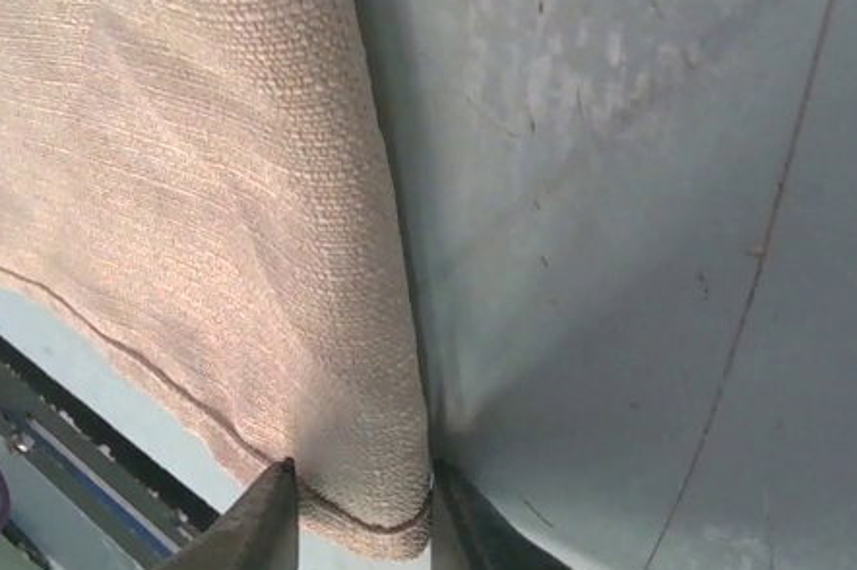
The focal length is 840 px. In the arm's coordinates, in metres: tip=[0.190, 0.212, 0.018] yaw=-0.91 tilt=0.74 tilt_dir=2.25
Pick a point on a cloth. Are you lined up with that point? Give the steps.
Cloth: at (78, 78)
Going straight down, the gripper lands at: (364, 475)
Offset right in the image ≈ -0.071 m
Offset up in the image ≈ 0.047 m
Image right, in the arm's axes = (cos(yaw), sin(yaw)) = (cos(-0.91), sin(-0.91)) = (0.614, -0.790)
Image up, in the arm's axes = (-sin(yaw), cos(yaw)) = (0.790, 0.614)
Move = offset right × image right + offset up × image up = -0.071 × (0.614, -0.790) + 0.047 × (0.790, 0.614) = (-0.006, 0.085) m
Target = tip + move = (0.190, 0.212) + (-0.006, 0.085) = (0.184, 0.297) m
Length of the move = √((-0.006)² + 0.085²) = 0.085 m
Lined up (within 0.02 m)? 0.085 ≥ 0.02, so no
